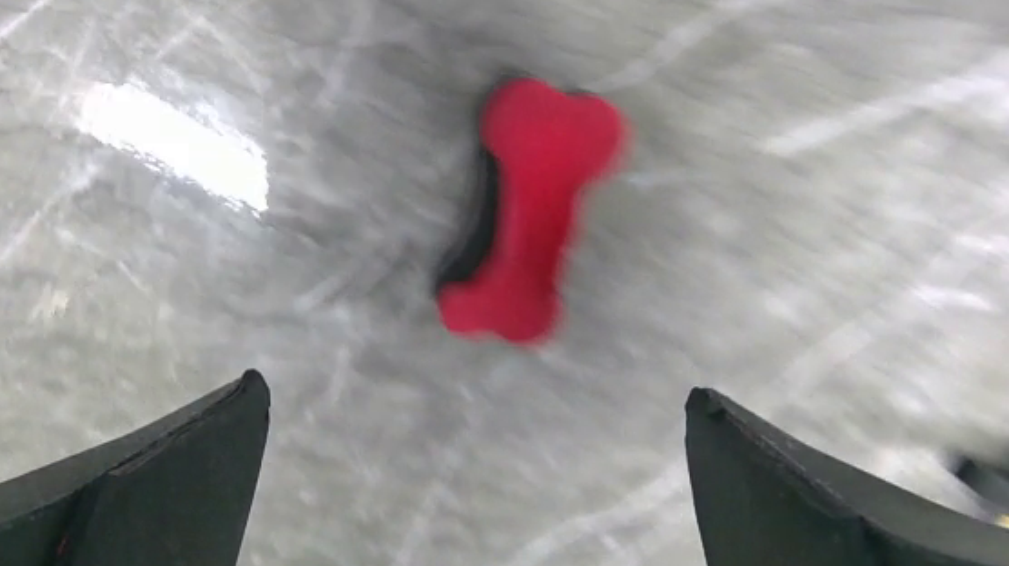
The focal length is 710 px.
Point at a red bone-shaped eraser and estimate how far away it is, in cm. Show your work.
Location: (525, 209)
Opposite edges: (498, 337), (561, 89)
Apparent span = √((561 − 498)² + (337 − 89)²) = 256 px
Real span ≈ 6.9 cm
Distance = focal length × real span ÷ apparent span = 710 × 6.9 ÷ 256 = 19.1 cm
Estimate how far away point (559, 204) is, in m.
0.19
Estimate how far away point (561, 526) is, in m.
0.27
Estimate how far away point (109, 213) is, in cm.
19.5
